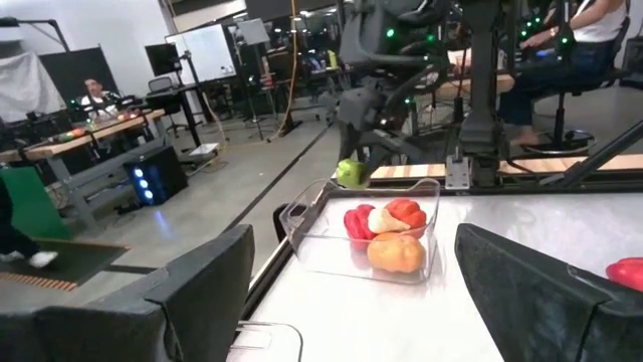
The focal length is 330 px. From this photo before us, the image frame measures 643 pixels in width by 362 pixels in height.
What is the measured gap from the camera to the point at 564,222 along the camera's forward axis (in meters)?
0.57

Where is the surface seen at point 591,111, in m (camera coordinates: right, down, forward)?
(2.603, -0.712, 3.141)

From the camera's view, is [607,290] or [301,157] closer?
[607,290]

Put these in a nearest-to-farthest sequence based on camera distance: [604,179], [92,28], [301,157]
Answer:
[604,179] < [301,157] < [92,28]

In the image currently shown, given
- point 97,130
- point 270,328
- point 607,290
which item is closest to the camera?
point 607,290

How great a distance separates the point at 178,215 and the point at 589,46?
3307 mm

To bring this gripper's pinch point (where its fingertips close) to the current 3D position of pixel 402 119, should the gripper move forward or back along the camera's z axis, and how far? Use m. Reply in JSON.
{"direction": "forward", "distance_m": 0.332}

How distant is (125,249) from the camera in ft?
8.35

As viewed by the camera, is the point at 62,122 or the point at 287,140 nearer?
the point at 62,122

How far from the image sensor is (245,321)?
503mm

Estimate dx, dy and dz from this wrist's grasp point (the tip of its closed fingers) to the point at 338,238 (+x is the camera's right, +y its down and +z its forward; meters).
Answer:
(0.012, 0.073, 0.442)

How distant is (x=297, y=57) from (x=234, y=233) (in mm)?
4166

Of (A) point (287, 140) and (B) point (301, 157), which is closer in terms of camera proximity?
(B) point (301, 157)

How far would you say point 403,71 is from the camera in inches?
15.91

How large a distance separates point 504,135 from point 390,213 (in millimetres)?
283

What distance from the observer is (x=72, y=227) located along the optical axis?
3.04 metres

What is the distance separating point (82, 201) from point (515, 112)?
144.14 inches

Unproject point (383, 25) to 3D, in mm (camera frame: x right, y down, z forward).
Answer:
(66, -179, 366)

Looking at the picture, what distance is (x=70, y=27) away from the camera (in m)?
3.96

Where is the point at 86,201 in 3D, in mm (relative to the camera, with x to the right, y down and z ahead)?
(-2201, 162, 2978)

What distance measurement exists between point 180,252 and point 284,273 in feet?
6.64

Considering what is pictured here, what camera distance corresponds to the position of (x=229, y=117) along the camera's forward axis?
17.742ft

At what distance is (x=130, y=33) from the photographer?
455.6 centimetres

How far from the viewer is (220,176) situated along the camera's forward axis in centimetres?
364.5

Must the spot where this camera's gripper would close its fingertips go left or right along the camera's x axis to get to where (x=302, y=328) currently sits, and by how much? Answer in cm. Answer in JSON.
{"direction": "left", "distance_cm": 4.2}

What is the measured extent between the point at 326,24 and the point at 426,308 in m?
4.33

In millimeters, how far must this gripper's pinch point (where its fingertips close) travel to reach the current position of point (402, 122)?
362
